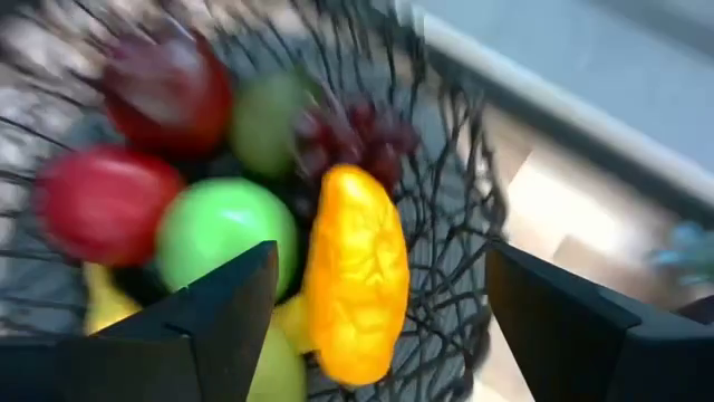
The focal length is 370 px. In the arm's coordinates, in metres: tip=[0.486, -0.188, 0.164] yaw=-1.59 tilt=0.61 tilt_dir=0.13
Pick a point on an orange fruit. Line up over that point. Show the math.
Orange fruit: at (356, 268)
Going straight down, the gripper lands at: (392, 274)
Offset right in the picture: about -0.017 m
Offset up in the picture: about 0.003 m
Picture right, in the arm's axes = (cos(yaw), sin(yaw)) = (cos(-1.59), sin(-1.59)) = (-0.019, -1.000)
Picture up, in the arm's axes = (-sin(yaw), cos(yaw)) = (1.000, -0.019)
Move = offset right * picture right + offset up * picture up = -0.017 * (-0.019, -1.000) + 0.003 * (1.000, -0.019) = (0.003, 0.017) m
New position = tip + move = (0.486, -0.188) + (0.003, 0.017) = (0.489, -0.171) m
Length of the move = sqrt(0.003^2 + 0.017^2) = 0.017 m
Lined up before moving (within 0.02 m)? 0.017 < 0.02, so yes
